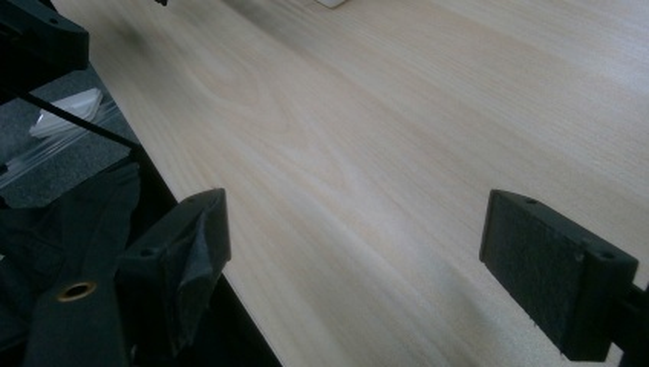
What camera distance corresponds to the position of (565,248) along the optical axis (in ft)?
0.22

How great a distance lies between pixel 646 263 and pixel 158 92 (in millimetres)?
243

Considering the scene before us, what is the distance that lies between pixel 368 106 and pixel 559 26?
4.46 inches

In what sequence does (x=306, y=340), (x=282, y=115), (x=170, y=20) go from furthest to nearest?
1. (x=170, y=20)
2. (x=282, y=115)
3. (x=306, y=340)

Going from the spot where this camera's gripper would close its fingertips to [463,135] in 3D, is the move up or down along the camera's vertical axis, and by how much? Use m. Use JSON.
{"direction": "up", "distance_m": 0.028}

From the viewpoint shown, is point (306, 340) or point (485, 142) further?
point (485, 142)

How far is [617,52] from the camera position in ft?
0.53

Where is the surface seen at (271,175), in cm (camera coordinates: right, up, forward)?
(-2.4, 0.4, 15.5)

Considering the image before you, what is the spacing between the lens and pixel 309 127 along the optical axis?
0.17m

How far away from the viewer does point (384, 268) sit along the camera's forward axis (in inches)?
4.83

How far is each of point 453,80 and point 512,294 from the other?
0.386 feet

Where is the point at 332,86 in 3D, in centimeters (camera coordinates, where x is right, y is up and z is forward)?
(0.5, 5.3, 18.0)

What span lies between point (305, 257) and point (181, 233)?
6.8 cm

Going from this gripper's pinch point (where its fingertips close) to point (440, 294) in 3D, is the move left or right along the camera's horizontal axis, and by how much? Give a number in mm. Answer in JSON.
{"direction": "right", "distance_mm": 31}

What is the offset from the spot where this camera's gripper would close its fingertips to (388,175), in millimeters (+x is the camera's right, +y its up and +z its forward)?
(19, 10, 32)

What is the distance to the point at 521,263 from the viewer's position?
3.15 inches

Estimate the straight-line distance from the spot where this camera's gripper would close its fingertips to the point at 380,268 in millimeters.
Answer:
30

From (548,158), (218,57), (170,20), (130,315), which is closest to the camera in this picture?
(130,315)

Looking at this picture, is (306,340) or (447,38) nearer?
(306,340)

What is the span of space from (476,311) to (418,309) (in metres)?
0.02

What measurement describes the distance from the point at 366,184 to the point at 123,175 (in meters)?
0.22

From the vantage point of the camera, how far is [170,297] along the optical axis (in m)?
0.06

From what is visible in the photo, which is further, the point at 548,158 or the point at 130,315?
the point at 548,158

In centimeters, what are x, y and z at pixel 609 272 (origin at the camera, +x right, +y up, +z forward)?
(5.3, -1.6, 6.1)

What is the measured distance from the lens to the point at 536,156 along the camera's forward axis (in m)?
0.14

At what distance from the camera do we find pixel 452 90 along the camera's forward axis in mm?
164

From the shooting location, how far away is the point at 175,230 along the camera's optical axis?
0.07m
